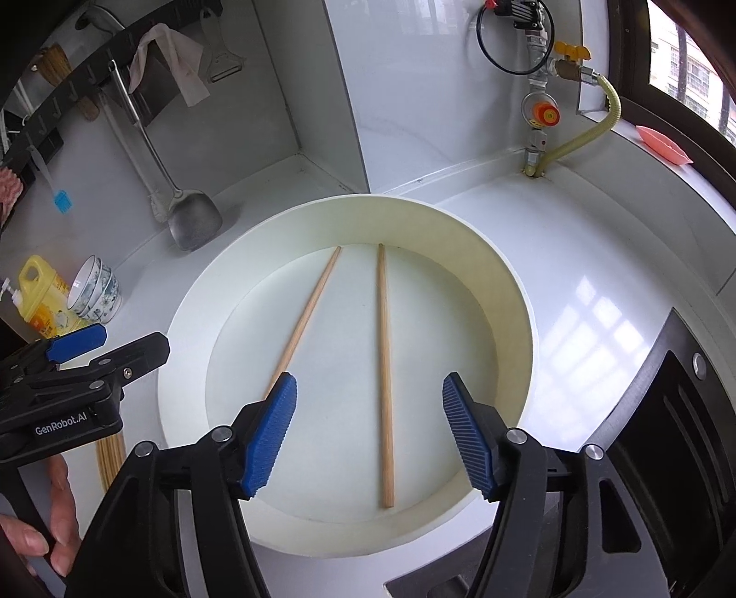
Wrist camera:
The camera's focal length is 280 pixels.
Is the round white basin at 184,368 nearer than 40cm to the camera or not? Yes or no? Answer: Yes.
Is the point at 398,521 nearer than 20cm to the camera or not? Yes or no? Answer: Yes.
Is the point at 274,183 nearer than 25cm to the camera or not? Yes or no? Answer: No.
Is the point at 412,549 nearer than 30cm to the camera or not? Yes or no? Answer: Yes.
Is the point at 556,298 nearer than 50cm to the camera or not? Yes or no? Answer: Yes.
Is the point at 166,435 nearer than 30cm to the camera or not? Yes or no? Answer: Yes.
